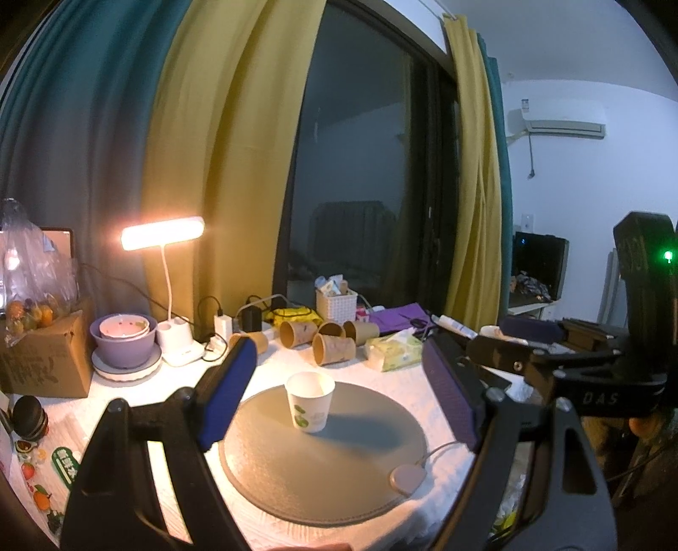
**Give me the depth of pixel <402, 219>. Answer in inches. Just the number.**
49.6

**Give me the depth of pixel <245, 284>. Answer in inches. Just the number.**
25.2

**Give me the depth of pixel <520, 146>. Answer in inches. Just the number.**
66.3

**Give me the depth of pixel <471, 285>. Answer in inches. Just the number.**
45.5

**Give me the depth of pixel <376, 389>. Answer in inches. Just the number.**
18.8

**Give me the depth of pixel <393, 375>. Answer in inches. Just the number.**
21.0

